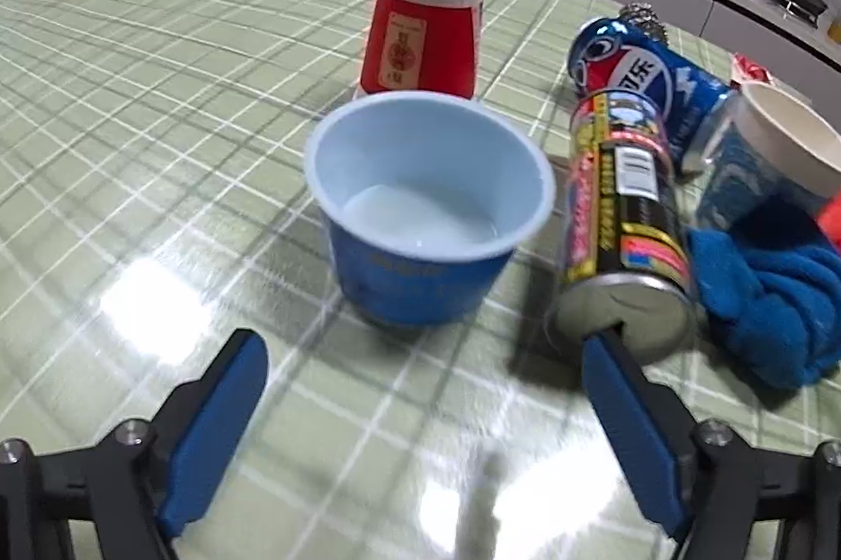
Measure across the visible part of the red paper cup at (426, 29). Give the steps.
Actual size ≈ 5.3 cm
Opposite edges: (372, 24), (479, 34)
Size in the image = sqrt((479 - 372)^2 + (34 - 24)^2) = 107 px
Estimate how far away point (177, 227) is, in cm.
18.4
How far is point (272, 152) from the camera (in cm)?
22.6
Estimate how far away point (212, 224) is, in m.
0.188
